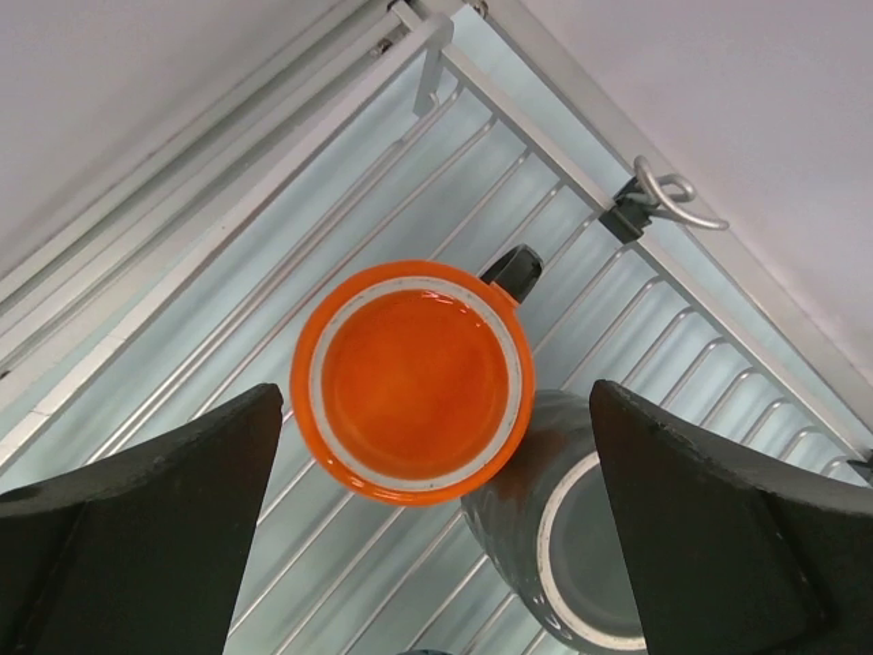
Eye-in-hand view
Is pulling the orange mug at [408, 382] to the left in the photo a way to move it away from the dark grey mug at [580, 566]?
yes
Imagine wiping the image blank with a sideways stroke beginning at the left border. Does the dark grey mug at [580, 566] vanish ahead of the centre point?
no
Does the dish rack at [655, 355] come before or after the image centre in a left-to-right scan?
after
